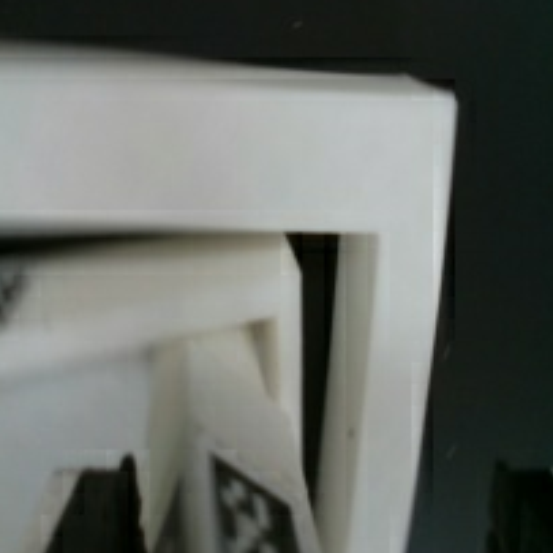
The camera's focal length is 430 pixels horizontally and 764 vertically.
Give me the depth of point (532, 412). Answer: 17.7 centimeters
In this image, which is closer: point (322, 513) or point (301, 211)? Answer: point (301, 211)
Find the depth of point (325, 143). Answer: 10.5 centimeters
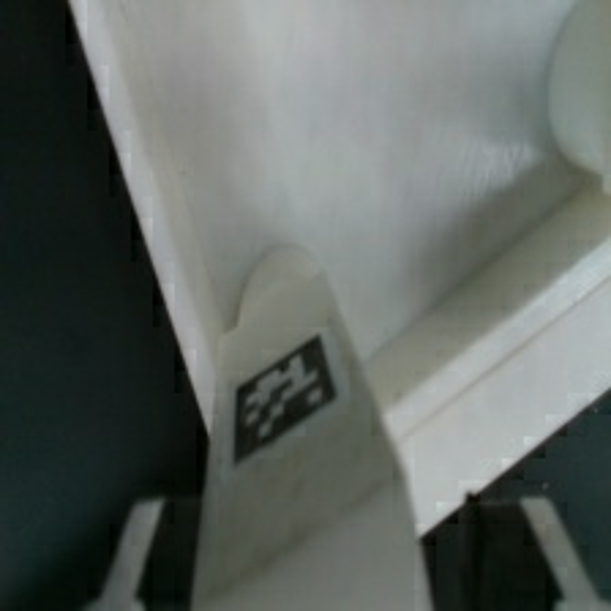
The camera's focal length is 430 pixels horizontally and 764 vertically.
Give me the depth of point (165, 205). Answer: 11.4 centimeters
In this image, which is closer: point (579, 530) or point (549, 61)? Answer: point (549, 61)
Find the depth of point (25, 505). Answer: 15.3 centimeters
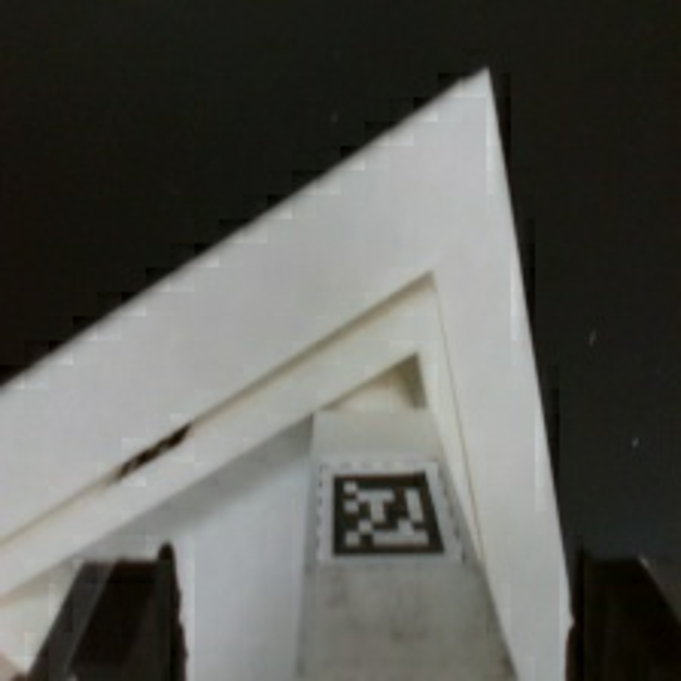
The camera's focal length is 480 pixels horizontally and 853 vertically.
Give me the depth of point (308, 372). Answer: 12.5 centimeters
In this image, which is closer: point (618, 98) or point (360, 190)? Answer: point (360, 190)
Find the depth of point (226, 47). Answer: 14.1 centimeters
